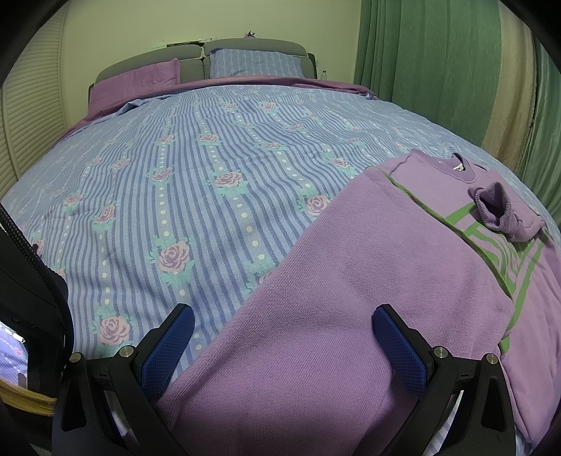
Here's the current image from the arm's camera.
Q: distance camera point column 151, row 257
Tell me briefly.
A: 10.8cm or so.
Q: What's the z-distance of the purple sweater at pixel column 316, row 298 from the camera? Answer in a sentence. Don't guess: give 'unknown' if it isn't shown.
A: It's about 8.9cm away.
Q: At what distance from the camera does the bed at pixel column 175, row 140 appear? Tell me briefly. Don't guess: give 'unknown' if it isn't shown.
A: Approximately 19.8cm.
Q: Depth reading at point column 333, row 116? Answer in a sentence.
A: Point column 333, row 116 sits about 28.7cm away.
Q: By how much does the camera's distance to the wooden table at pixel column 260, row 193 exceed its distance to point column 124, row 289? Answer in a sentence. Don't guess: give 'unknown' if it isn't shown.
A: unknown
